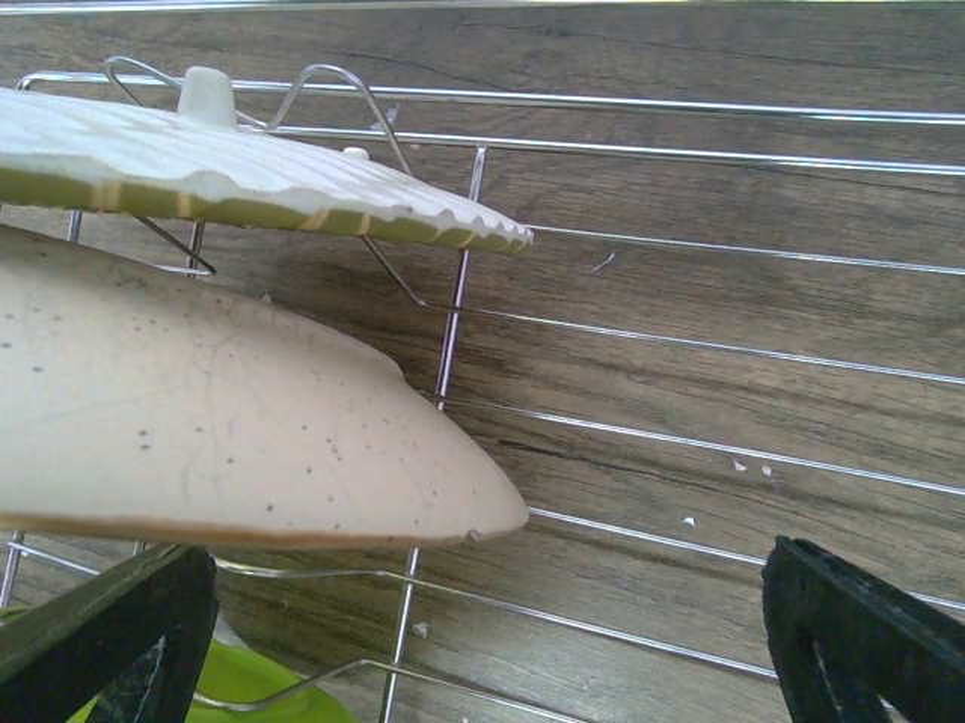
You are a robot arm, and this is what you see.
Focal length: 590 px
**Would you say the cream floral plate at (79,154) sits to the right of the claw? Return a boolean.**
false

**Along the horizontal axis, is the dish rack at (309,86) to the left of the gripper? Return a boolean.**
true

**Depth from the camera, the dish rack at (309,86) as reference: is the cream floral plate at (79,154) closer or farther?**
closer

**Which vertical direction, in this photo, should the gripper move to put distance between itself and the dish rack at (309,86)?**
down

